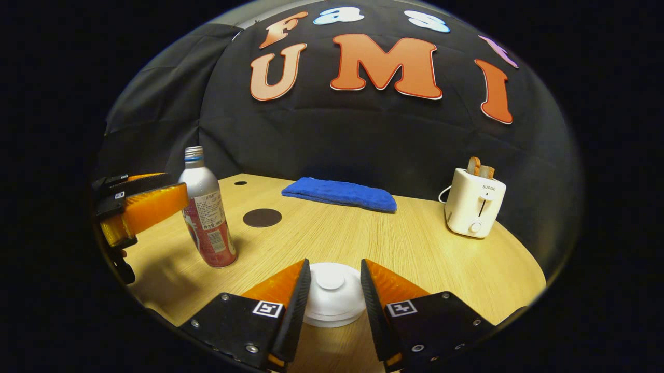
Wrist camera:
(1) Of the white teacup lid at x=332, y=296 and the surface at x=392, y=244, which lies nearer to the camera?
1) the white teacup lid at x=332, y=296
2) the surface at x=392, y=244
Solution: 1
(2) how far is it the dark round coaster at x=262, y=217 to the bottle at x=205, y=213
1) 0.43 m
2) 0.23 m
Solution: 2
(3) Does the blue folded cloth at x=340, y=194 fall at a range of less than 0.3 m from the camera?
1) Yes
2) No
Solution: 2
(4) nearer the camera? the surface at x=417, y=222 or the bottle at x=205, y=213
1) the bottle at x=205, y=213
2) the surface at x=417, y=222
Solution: 1
